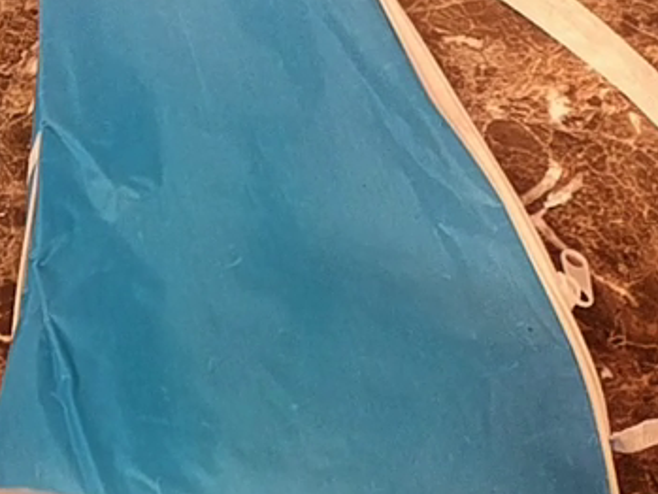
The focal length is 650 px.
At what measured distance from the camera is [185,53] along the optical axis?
9.91 inches

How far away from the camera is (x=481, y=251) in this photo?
0.204 m

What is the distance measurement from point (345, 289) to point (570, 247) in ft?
0.264

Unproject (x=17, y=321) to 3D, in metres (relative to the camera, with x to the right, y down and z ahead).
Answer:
(-0.122, 0.028, 0.233)

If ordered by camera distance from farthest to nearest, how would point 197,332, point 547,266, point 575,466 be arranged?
1. point 197,332
2. point 547,266
3. point 575,466

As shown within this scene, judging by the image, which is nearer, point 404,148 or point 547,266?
point 547,266

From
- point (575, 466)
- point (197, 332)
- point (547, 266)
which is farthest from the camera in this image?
point (197, 332)

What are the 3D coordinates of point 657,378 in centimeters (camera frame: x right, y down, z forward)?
(11.1, 4.0, 19.5)

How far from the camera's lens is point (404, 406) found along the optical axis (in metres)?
0.195

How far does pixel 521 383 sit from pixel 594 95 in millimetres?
119

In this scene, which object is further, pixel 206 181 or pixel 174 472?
pixel 206 181

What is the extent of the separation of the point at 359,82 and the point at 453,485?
142 millimetres

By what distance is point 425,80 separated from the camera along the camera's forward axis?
0.229 meters

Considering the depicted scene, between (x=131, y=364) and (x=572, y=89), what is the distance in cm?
19.5

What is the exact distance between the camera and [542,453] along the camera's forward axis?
0.582 feet

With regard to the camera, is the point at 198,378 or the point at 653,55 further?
the point at 653,55

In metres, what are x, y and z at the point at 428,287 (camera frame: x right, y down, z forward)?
(0.032, 0.013, 0.205)

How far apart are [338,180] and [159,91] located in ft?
0.277

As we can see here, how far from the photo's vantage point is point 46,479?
0.672ft

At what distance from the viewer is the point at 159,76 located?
251mm

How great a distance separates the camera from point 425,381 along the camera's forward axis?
19.6cm

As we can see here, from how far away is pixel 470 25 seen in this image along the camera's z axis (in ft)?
0.838

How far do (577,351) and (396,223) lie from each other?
0.072 metres
